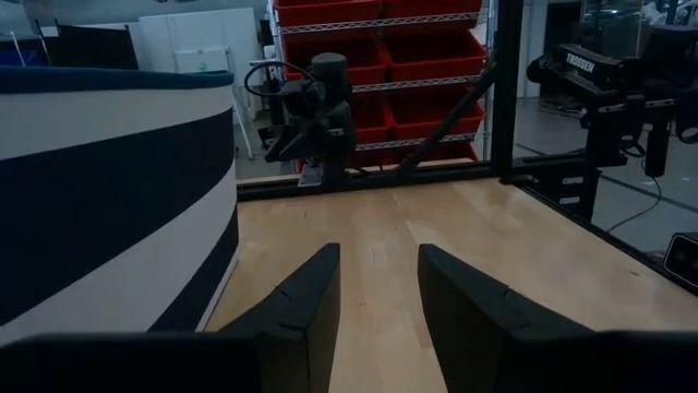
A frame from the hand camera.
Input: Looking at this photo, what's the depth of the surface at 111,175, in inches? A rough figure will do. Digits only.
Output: 8
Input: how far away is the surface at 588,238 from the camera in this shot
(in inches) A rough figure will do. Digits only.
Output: 19
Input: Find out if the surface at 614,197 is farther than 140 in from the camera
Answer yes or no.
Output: no
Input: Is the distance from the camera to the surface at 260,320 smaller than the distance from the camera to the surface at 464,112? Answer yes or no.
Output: yes
